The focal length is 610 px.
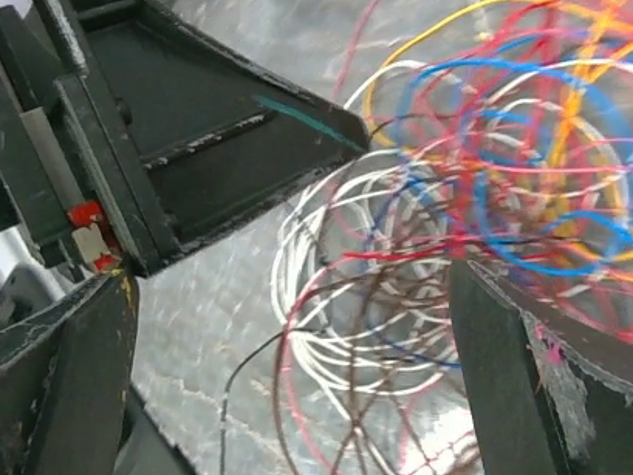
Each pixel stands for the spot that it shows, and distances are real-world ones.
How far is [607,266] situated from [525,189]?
52 mm

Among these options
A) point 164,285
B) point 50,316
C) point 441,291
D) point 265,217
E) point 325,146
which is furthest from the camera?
point 164,285

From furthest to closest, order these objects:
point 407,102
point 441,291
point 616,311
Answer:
point 407,102
point 441,291
point 616,311

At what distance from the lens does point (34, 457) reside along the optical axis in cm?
8.5

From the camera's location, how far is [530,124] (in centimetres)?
30.2

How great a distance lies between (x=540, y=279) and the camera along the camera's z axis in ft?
0.92

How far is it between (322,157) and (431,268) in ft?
0.47

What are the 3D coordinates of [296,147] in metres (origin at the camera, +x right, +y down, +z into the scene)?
(-0.006, -0.027, 0.182)

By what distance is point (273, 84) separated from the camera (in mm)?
177

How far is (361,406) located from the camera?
317mm

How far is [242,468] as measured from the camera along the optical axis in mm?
348

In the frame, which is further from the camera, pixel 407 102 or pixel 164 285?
pixel 164 285

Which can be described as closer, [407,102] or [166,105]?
[166,105]

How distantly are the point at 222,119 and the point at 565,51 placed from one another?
21.2 centimetres

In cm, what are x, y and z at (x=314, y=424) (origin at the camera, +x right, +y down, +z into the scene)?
(-0.1, 9.9, 33.0)

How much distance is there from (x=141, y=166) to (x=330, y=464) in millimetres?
228

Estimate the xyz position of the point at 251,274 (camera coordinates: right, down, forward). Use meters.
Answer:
(-0.040, 0.023, 0.378)

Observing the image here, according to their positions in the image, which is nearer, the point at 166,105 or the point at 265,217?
the point at 166,105

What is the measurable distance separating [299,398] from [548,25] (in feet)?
0.79

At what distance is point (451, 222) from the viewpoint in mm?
311

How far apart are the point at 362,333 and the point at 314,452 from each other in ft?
0.22

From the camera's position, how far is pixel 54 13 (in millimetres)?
134

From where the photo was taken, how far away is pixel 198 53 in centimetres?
16.4
